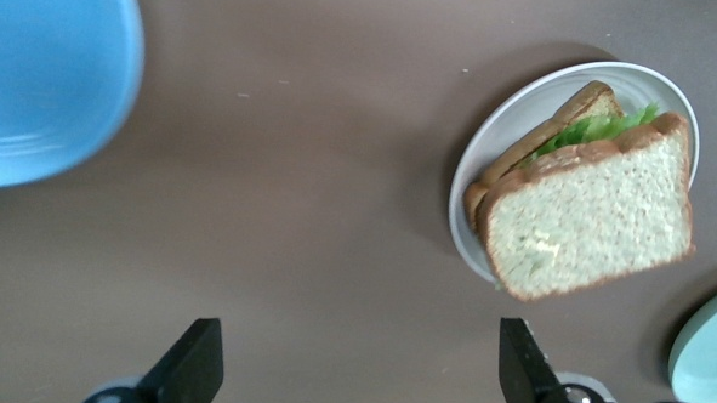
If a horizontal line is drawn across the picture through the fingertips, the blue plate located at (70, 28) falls above it.
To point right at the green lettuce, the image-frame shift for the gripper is up.
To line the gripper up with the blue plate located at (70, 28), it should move 16.7 centimetres to the left and 12.0 centimetres up.
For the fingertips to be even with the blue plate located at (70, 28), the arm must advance 10.3 centimetres.
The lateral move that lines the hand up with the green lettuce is 15.1 centimetres to the right.
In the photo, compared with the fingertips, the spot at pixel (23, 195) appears higher.
